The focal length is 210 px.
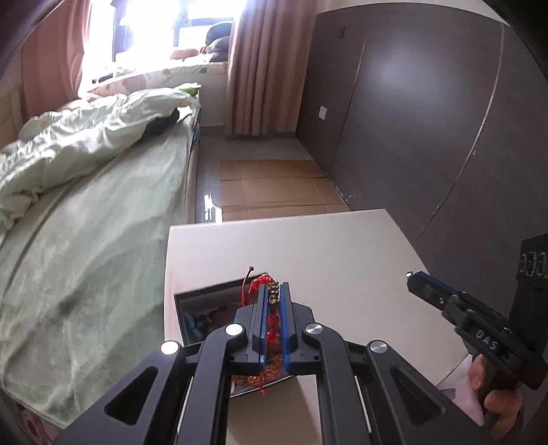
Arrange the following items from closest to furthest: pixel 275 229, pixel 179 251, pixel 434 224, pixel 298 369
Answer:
pixel 298 369, pixel 179 251, pixel 275 229, pixel 434 224

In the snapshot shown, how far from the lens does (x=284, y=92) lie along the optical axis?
1352 mm

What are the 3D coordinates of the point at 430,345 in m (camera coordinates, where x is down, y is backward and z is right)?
(0.172, -0.225, 0.242)

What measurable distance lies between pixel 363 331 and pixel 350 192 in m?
0.988

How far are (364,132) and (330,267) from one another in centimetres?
89.9

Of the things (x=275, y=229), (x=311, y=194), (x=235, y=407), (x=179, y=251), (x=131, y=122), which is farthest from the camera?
(x=311, y=194)

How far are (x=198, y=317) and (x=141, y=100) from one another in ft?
2.528

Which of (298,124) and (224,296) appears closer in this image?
(224,296)

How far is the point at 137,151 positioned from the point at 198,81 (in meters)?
1.175

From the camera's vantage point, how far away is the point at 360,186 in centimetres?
101.9

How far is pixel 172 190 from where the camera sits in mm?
415

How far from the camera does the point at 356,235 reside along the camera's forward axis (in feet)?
1.204

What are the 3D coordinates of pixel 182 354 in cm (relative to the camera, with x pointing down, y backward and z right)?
(4.4, -6.3, -3.4)

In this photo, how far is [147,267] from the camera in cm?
27.1

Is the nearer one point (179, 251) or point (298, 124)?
point (179, 251)

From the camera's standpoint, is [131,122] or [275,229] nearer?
[275,229]

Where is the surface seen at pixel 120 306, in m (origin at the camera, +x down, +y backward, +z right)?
(0.097, -0.218, -0.210)

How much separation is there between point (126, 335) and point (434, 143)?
943 millimetres

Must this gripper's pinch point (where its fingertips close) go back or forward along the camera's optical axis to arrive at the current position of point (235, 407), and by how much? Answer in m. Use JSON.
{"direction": "forward", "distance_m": 0.037}

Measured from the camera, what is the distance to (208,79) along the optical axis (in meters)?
1.228

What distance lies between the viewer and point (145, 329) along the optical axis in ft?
0.686

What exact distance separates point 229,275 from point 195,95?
1.236 meters

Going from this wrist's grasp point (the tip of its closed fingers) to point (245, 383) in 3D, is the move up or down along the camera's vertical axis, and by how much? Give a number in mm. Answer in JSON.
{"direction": "down", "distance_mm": 114}

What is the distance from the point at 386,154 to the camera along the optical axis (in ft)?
2.602

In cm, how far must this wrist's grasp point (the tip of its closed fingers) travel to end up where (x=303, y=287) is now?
16.6

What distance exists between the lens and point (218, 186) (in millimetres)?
1150

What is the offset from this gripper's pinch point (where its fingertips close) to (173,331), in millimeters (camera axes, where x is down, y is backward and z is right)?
(84, -86, -123)
